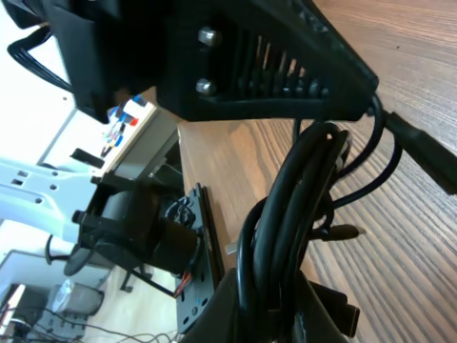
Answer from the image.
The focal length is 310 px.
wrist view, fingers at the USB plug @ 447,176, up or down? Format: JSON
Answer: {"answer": "up"}
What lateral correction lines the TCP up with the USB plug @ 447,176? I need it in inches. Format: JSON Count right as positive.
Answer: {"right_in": 2.4}
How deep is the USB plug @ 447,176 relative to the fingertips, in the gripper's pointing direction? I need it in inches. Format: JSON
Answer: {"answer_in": 0.9}
